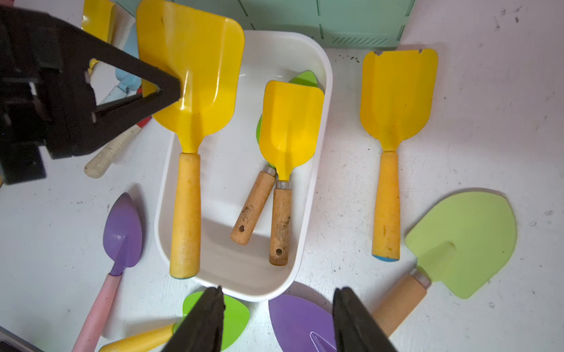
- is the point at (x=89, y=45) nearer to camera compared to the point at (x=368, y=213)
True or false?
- true
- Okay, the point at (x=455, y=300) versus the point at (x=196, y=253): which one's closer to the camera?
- the point at (x=196, y=253)
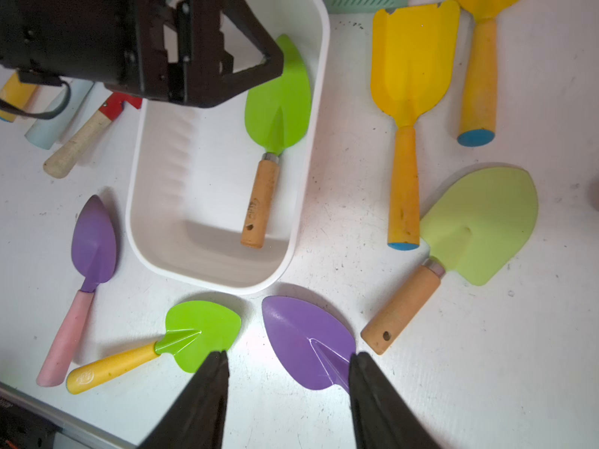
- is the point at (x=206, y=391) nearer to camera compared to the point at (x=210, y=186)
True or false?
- true
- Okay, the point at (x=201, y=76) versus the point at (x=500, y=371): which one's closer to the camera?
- the point at (x=201, y=76)
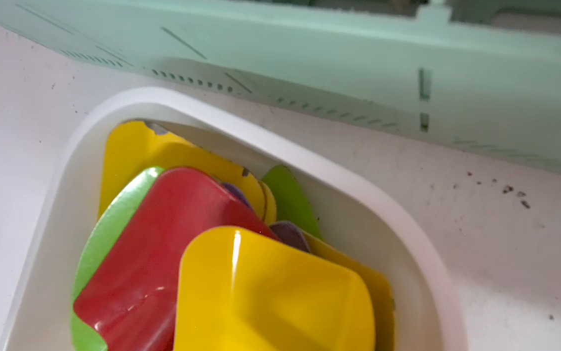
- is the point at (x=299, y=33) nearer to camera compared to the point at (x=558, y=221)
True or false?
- true
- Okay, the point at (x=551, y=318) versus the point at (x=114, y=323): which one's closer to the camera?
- the point at (x=551, y=318)
